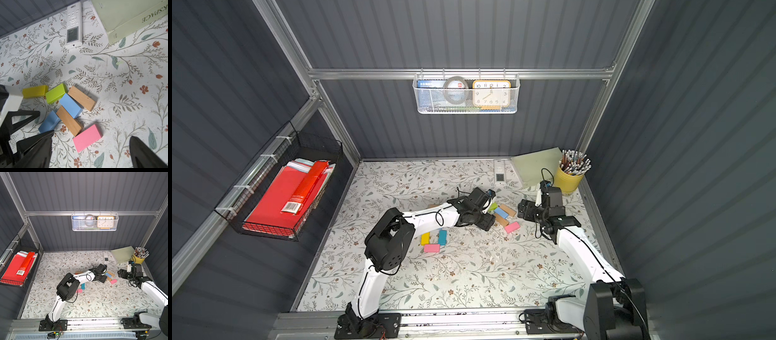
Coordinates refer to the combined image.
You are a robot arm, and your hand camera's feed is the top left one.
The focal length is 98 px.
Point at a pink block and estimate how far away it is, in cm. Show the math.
Position in the image: (87, 137)
Edges: (75, 145), (99, 130)
Size in pixels = sqrt((99 - 75)^2 + (145 - 130)^2) = 28 px
Actual size ≈ 6.4 cm
Distance = focal length * actual size / size in pixels = 98 * 6.4 / 28 = 22.4 cm
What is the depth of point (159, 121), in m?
0.19
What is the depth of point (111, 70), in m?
0.25
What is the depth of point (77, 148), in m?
0.21
